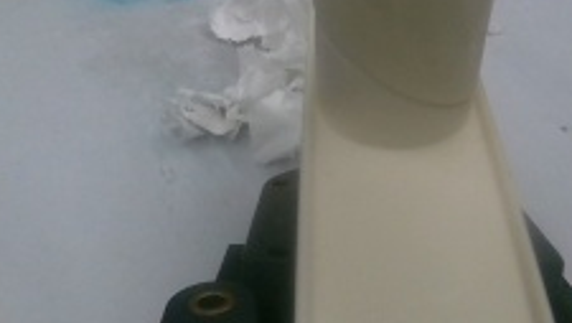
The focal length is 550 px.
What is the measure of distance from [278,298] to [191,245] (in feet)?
0.331

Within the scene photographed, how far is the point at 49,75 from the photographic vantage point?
0.752 feet

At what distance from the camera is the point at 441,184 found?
0.086 metres

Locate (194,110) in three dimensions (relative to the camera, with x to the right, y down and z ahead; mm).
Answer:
(-34, -19, 214)

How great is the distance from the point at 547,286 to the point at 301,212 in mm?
37

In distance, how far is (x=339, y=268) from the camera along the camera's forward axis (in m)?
0.076

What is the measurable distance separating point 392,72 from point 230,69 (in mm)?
143

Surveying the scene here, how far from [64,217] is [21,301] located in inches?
1.19

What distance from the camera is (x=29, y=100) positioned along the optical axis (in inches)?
8.65

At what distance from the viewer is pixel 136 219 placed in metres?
0.182

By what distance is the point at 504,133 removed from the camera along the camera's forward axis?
0.203 metres

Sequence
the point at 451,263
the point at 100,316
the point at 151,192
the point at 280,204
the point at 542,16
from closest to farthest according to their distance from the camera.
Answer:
the point at 451,263
the point at 280,204
the point at 100,316
the point at 151,192
the point at 542,16

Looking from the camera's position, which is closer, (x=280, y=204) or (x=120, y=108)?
(x=280, y=204)

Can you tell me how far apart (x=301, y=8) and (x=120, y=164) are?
4.27 inches

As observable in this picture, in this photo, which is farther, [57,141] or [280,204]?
[57,141]

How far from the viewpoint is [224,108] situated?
0.214 m

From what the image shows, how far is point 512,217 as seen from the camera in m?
0.080

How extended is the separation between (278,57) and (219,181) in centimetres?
6.5

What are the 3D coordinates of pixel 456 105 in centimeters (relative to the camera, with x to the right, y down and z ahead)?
(3.0, -1.0, 9.6)

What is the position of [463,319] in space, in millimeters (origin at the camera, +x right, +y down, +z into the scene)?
(23, 20, 69)

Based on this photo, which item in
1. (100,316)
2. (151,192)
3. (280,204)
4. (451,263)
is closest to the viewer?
(451,263)

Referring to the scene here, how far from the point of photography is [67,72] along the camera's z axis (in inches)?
9.04

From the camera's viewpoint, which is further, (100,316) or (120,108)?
(120,108)
